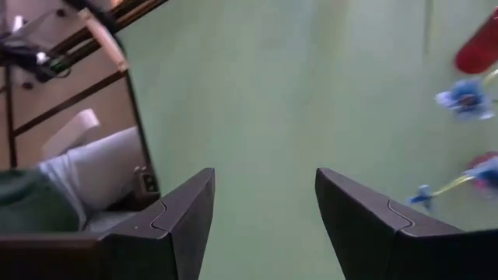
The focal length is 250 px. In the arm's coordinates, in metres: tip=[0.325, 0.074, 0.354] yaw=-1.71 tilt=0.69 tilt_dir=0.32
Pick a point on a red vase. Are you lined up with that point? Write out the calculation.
Red vase: pixel (481, 47)
Going straight down, the gripper lands at: (324, 197)
Error right in the picture ≈ 0.229 m
Error up in the picture ≈ 0.202 m
Picture right, in the arm's axes = (cos(yaw), sin(yaw)) = (cos(-1.71), sin(-1.71)) = (-0.139, -0.990)
Picture up, in the arm's axes = (-sin(yaw), cos(yaw)) = (0.990, -0.139)
Move = error right × picture right + error up × picture up = 0.229 × (-0.139, -0.990) + 0.202 × (0.990, -0.139) = (0.168, -0.255) m
Target = tip + move = (0.325, 0.074) + (0.168, -0.255) = (0.493, -0.181) m
Length of the move = √(0.168² + (-0.255)²) = 0.305 m
Lined up (within 0.02 m)? 0.305 ≥ 0.02, so no
